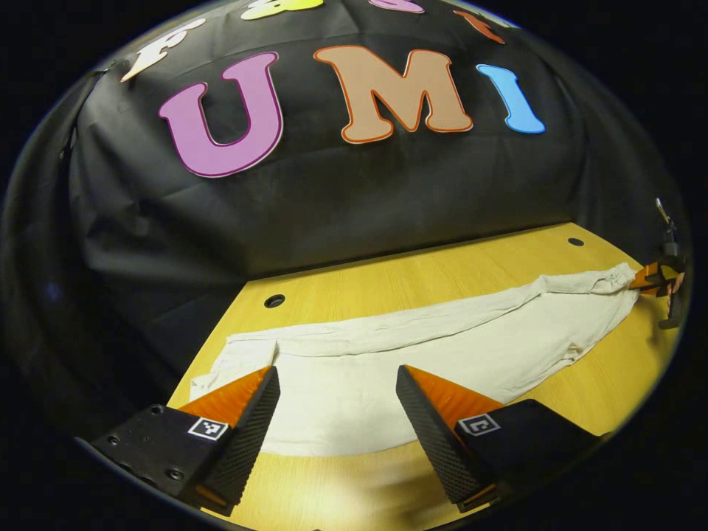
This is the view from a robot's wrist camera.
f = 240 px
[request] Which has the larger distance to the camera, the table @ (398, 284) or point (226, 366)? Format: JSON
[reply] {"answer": "table @ (398, 284)"}
